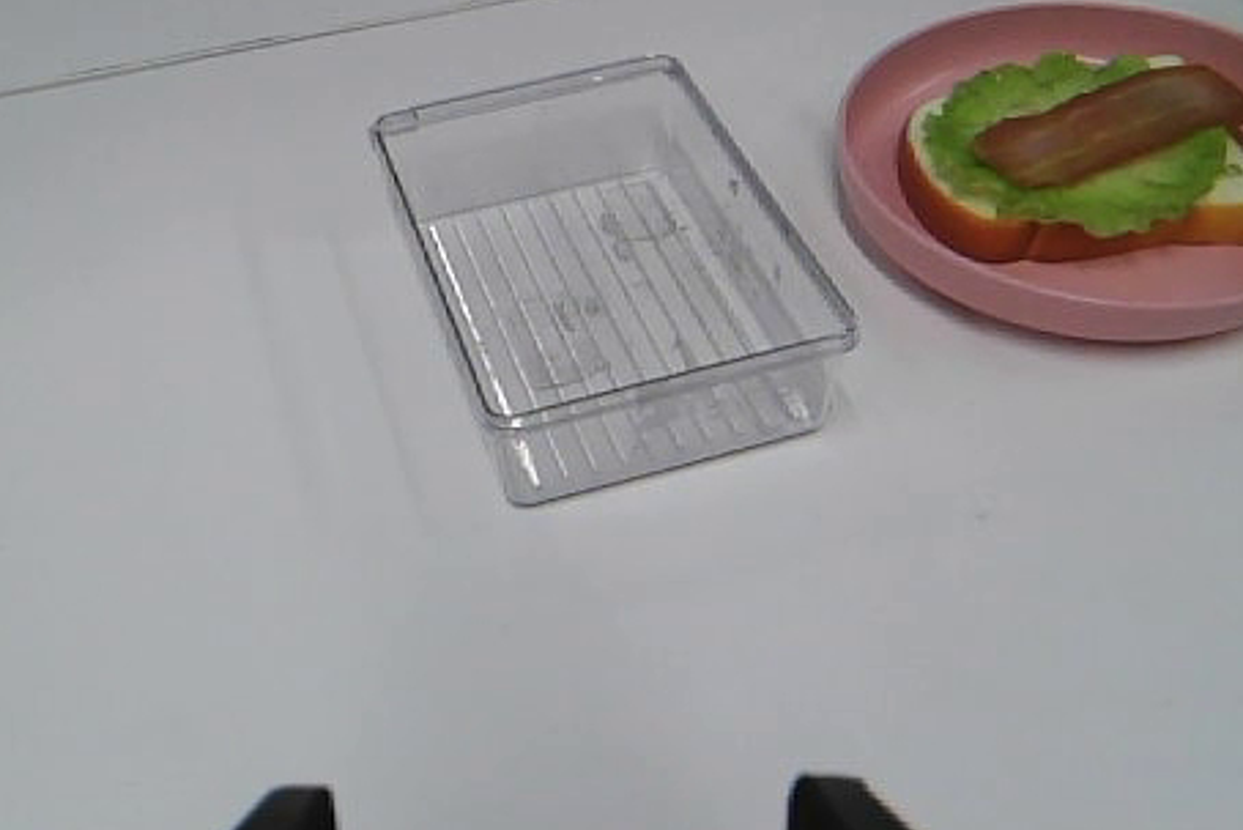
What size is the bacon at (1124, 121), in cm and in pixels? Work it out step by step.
Physical size ~ 10.8 cm
Edges: (988, 164), (1234, 87)
Apparent size = sqrt((1234 - 988)**2 + (164 - 87)**2) = 258 px
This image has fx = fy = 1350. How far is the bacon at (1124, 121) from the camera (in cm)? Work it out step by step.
Depth = focal length * physical size / apparent size = 1350 * 10.8 / 258 = 56.5 cm
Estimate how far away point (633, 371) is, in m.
0.520
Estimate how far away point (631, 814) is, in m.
0.396
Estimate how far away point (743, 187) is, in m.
0.521
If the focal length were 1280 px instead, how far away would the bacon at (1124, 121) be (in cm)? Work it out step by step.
Depth = focal length * physical size / apparent size = 1280 * 10.8 / 258 = 53.6 cm
